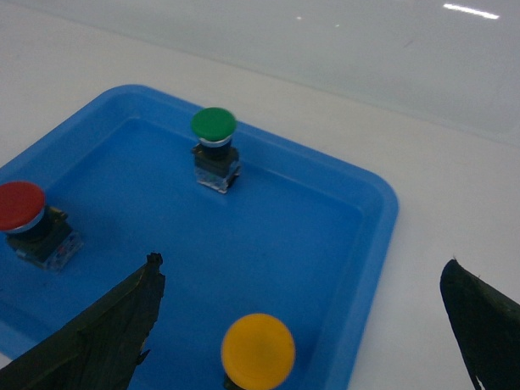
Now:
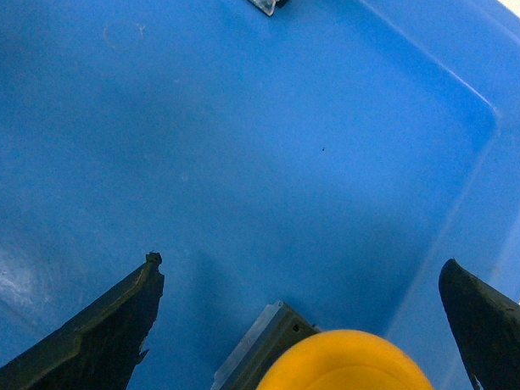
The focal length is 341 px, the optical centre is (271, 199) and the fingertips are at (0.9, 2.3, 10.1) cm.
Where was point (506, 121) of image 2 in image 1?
[366, 213]
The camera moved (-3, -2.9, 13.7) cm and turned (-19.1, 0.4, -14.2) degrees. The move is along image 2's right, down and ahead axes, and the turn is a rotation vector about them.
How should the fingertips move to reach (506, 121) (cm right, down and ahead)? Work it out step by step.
Same point in image 1: (366, 213)
Lens distortion: small
Corrected for the turn = (366, 213) rotated by (19.1, -0.4, 14.2) degrees = (374, 122)
Disparity in x = 374 - 506 = -132 px
Pixels from centre = 374 - 271 = 103 px
Depth = (focal length · move right - pixels from centre · move ahead) / disparity = (341 · (-3) - 103 · 13.7) / (-132) = (-1023 - 1411.1) / (-132) = -2434.1 / (-132) = 18.4 cm
Right of the camera ≈ 12.8 cm
Down from the camera ≈ -4.3 cm
From the fingertips = (right, down, depth) - fingertips = (12.8, -4.3, 18.4) - (0.9, 2.3, 10.1) = (11.9, -6.6, 8.3) cm
Would the fingertips close on that exact spot? no
